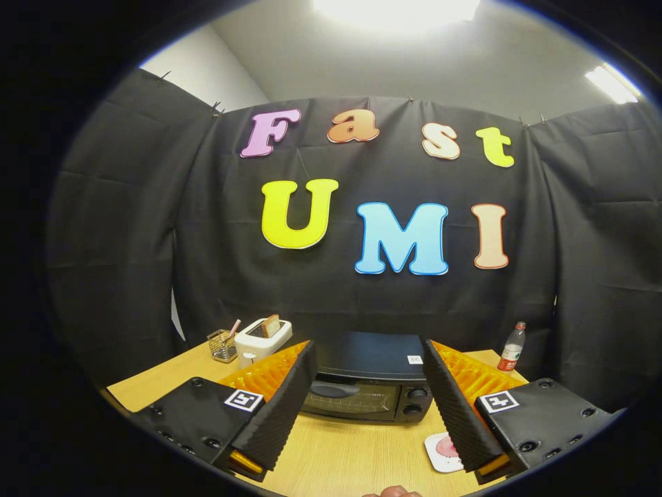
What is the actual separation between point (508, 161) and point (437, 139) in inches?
13.76

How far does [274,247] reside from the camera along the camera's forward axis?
0.838 meters

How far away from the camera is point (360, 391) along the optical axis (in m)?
0.316

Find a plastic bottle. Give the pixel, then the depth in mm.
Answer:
[513, 347], 406 mm

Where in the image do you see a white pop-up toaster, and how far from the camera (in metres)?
(261, 340), 0.512 metres

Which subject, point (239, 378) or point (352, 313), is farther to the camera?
point (352, 313)

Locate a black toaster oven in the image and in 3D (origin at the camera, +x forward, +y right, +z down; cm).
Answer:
(367,386), at (31.2, 4.9, 27.7)

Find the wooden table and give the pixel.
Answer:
(350, 455)

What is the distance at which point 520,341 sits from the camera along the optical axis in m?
0.397

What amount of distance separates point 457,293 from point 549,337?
1.786 feet

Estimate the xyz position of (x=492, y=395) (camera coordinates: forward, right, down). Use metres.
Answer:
(0.048, 0.057, 0.066)

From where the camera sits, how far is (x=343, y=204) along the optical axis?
80.6cm

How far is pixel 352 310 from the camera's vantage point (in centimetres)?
77.6

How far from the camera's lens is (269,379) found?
88 mm

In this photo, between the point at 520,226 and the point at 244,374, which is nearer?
the point at 244,374

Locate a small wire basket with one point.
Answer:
[222,344]

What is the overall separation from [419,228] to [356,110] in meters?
0.685

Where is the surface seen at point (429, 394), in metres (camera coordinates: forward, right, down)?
(0.286, 0.158, 0.306)

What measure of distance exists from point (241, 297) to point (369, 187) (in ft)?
2.332

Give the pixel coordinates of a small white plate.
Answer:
(441, 452)

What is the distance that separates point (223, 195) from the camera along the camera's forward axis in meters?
0.893

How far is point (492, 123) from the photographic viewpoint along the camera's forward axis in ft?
2.276

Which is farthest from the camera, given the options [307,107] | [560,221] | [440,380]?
[307,107]
